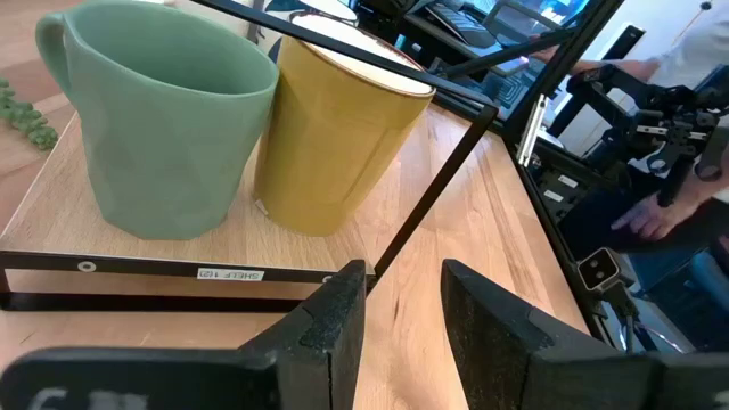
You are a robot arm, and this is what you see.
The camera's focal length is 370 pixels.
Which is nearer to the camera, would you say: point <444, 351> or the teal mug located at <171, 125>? teal mug located at <171, 125>
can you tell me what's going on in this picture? a robot gripper's black fingers are in front of a small wooden shelf with a black metal frame holding a green mug and a yellow cup, with a person and some equipment in the background.
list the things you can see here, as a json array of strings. ["green mug", "yellow cup", "wooden shelf with black metal frame", "white label", "wooden table", "black gripper fingers", "green leafy sprig", "person's hand", "black mechanical equipment"]
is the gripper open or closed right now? the gripper is open, with a gap between its two black fingers.
